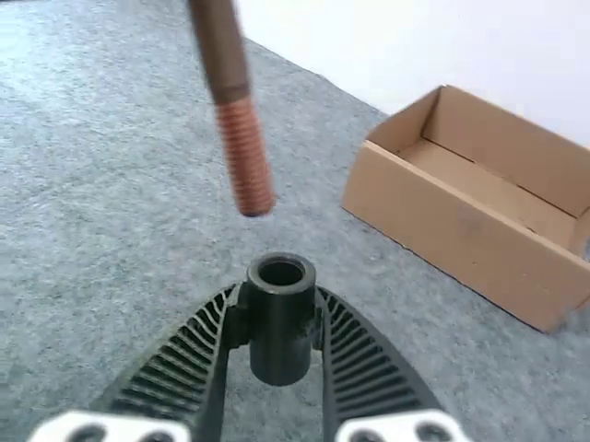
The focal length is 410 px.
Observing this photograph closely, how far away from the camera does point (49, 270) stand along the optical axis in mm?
260

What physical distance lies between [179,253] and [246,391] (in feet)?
0.354

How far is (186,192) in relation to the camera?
0.335 meters

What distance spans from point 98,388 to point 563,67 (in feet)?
1.522

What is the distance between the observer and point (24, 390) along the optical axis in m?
0.209

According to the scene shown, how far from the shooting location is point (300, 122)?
1.478 feet

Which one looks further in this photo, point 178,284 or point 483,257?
point 483,257

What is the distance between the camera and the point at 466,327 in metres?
0.299

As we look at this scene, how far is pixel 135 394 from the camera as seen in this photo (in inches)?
3.20

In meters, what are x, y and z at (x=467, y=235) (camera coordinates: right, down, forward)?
(0.120, 0.010, 0.306)

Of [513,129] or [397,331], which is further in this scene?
[513,129]

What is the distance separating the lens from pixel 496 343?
0.967 ft

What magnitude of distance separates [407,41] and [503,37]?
0.327ft

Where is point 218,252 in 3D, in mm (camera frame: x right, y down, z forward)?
(-62, 23, 298)

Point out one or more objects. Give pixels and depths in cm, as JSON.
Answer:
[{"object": "sleeve", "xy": [278, 346], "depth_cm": 12.1}]

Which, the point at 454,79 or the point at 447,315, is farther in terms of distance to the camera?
the point at 454,79

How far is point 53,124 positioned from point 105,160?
0.067m

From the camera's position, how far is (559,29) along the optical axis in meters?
0.387
